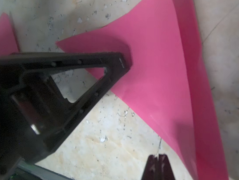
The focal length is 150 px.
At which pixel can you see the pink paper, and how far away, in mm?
(155, 53), 105 mm

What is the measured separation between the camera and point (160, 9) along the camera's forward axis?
95mm

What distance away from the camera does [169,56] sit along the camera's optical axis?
9.7 cm

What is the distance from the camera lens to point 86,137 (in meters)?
0.20

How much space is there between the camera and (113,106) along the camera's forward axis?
6.10 inches

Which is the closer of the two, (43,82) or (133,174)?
(43,82)

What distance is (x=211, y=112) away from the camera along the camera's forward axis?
86 millimetres

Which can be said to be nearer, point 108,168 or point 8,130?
point 8,130

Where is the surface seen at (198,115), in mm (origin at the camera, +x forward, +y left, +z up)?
(91, -54, -17)

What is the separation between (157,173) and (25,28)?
25.7cm

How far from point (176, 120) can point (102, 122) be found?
3.59 inches

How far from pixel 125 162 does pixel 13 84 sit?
117 millimetres

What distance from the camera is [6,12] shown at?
10.83 inches

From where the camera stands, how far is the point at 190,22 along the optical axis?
0.08 metres

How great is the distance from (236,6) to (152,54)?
2.31 inches

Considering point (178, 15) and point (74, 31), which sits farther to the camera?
point (74, 31)

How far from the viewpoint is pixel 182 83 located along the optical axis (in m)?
0.09

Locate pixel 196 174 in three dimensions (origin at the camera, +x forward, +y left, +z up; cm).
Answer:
(10.1, -5.6, -5.8)
